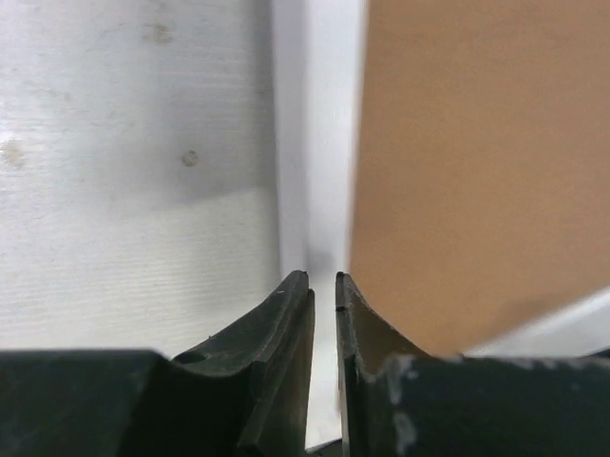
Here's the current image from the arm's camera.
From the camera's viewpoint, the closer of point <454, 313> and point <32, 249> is point <32, 249>.
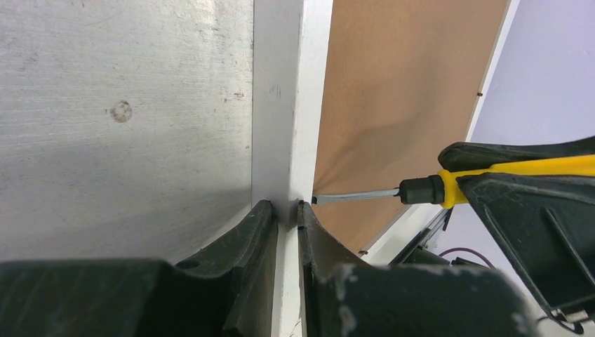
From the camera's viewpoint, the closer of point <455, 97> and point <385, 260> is point <455, 97>.
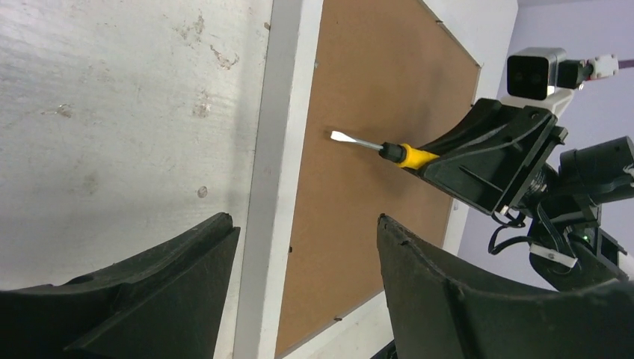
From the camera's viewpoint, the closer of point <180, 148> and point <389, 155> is point <180, 148>.
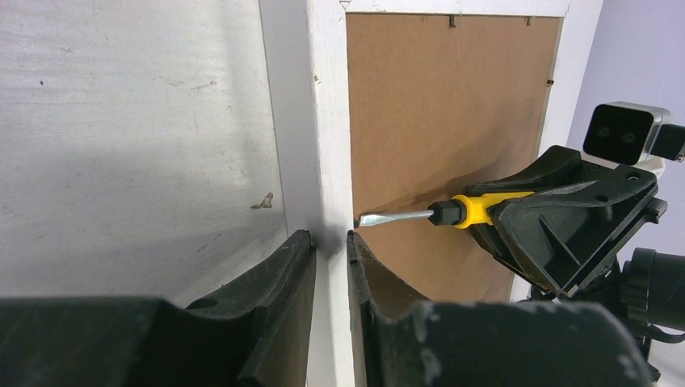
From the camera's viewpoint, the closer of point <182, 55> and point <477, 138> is point <182, 55>.
